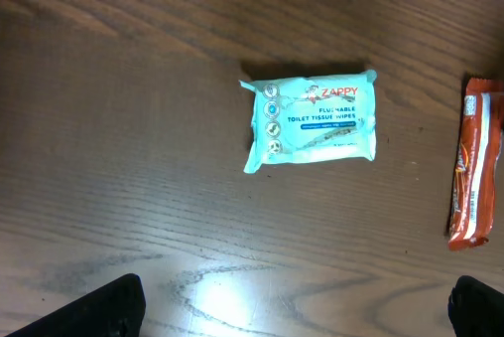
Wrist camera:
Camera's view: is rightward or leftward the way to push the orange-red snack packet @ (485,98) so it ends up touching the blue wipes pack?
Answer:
Leftward
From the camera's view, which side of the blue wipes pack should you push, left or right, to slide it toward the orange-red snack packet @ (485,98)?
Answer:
Left
